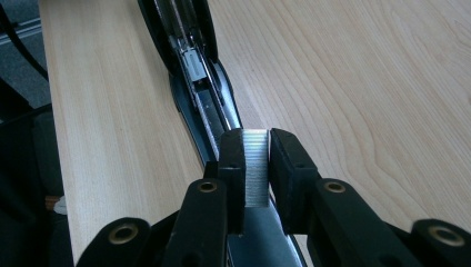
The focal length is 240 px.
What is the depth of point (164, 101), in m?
0.226
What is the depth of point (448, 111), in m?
0.209
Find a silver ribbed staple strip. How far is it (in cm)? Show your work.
Pixel: (253, 136)
Opposite edges: (255, 130), (255, 206)
Apparent size = 206 − 130 = 76 px
Actual size ≈ 3.3 cm
Depth = focal length × actual size ÷ apparent size = 240 × 3.3 ÷ 76 = 10.4 cm
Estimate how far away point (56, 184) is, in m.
0.270
